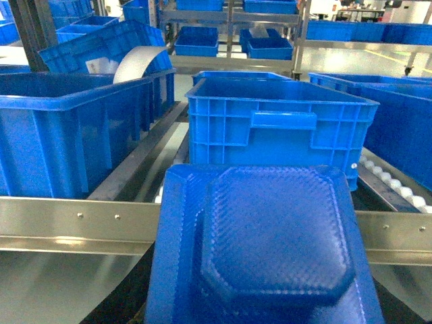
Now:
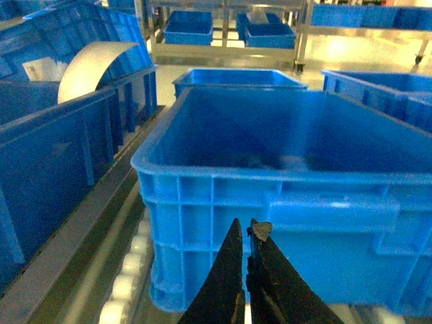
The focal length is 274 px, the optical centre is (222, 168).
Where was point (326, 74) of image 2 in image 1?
[311, 75]
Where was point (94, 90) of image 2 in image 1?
[141, 77]
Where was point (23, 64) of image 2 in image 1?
[86, 62]
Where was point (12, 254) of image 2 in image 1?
[106, 162]
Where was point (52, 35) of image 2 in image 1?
[109, 41]
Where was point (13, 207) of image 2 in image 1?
[108, 133]
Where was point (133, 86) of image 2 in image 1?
[160, 81]
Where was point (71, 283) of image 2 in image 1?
[139, 180]
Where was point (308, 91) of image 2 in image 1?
[290, 81]
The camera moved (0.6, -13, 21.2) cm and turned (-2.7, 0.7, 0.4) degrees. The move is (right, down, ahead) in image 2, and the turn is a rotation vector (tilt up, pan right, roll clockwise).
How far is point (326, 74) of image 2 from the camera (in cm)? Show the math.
Match in image 1: (311, 75)
Lens distortion: small
Without the rotation = (311, 75) rotated by (2.7, -0.7, -0.4) degrees = (308, 60)
Shift in x = 308 - 326 = -18 px
Pixels from centre = 308 - 222 = 86 px
Depth = (focal length * move right - pixels from centre * move ahead) / shift = (274 * 0.6 - 86 * 21.2) / (-18) = (164.4 - 1823.2) / (-18) = -1658.8 / (-18) = 92.2 cm
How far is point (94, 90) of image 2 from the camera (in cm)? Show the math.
Match in image 1: (141, 77)
Lens distortion: small
Without the rotation = (141, 77) rotated by (2.7, -0.7, -0.4) degrees = (135, 63)
Shift in x = 135 - 94 = 41 px
Pixels from centre = 135 - 222 = -87 px
Depth = (focal length * move right - pixels from centre * move ahead) / shift = (274 * 0.6 - (-87) * 21.2) / 41 = (164.4 - (-1844.4)) / 41 = 2008.8 / 41 = 49.0 cm
